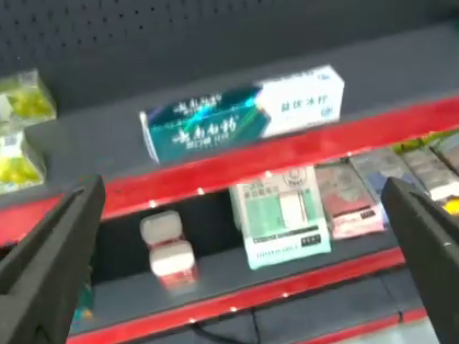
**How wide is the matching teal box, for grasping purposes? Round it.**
6 cm

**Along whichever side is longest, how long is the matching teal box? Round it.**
22 cm

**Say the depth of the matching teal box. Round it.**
37 cm

